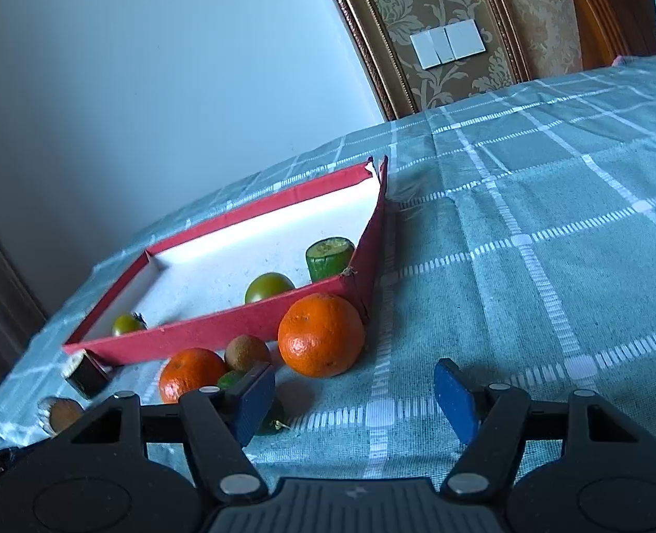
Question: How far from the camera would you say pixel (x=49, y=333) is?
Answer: Maybe 52.9 centimeters.

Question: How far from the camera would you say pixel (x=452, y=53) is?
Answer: Maybe 80.0 centimeters.

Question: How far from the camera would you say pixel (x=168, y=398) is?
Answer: Maybe 20.0 centimeters.

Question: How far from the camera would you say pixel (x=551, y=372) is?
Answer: Maybe 13.9 centimeters.

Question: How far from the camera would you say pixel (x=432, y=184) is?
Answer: Maybe 35.0 centimeters.

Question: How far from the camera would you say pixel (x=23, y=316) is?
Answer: Maybe 99.6 centimeters.

